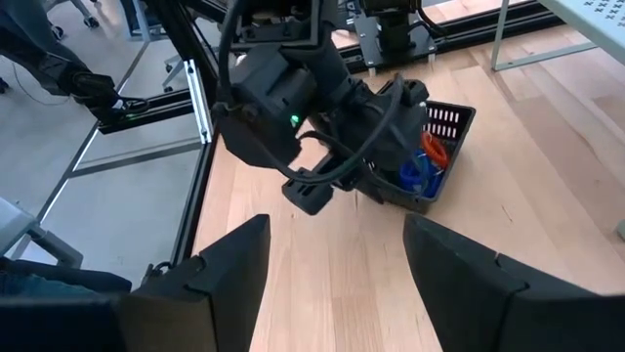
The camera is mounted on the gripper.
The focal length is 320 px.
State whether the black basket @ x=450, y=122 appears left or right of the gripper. right
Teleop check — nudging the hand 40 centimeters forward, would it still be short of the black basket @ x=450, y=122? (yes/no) No
